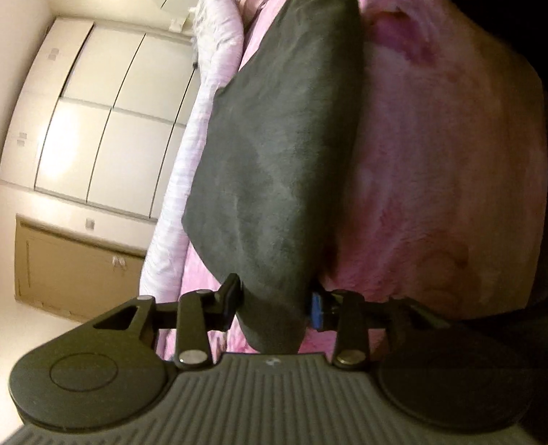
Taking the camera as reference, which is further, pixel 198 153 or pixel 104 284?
pixel 104 284

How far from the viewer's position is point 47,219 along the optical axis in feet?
6.562

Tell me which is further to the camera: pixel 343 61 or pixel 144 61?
pixel 144 61

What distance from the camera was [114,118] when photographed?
2.101 m

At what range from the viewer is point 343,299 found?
0.327 ft

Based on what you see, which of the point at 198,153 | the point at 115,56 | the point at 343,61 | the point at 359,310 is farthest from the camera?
the point at 115,56

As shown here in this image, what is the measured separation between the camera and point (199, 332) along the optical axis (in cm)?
7.5

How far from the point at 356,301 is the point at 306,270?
0.120 feet

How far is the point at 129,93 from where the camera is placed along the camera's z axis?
2.104m

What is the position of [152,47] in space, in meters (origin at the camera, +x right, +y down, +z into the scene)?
(-1.209, -1.741, 2.084)

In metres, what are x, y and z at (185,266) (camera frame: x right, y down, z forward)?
(-0.286, 0.141, 0.844)

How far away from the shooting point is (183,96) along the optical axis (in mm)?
2268

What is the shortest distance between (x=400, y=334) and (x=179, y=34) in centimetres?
297.6

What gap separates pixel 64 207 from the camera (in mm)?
2057

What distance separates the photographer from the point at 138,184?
7.432 feet

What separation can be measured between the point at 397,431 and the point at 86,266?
9.477 ft

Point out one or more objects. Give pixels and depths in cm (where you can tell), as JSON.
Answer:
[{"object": "tan wooden cabinet", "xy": [71, 266], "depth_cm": 214.0}, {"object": "fluffy pink blanket", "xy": [441, 157]}]

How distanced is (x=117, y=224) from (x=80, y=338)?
2.614m
